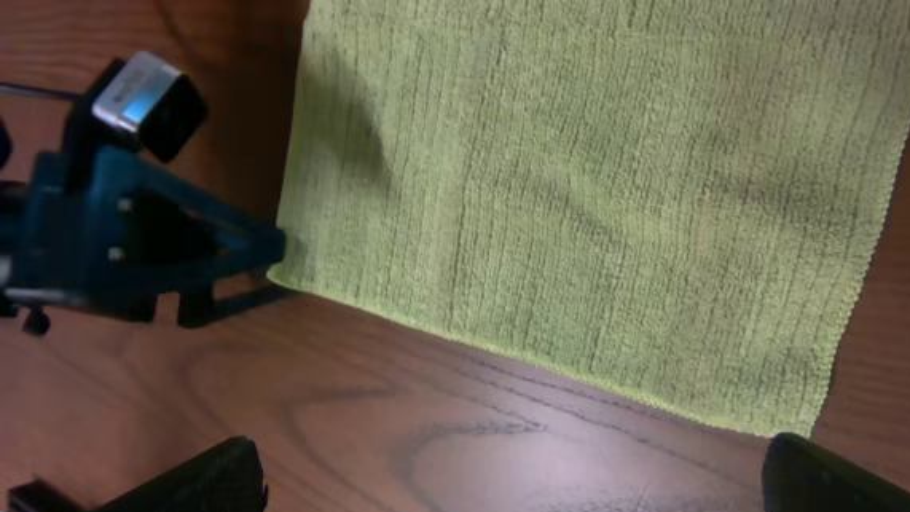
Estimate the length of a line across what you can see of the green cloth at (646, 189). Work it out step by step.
True size: about 30.7 cm
Opposite edges: (290, 142), (881, 221)
Size in pixels = sqrt((881 - 290)^2 + (221 - 142)^2) = 596 px
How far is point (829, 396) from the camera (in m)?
0.20
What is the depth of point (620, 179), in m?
0.23
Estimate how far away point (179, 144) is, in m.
0.28
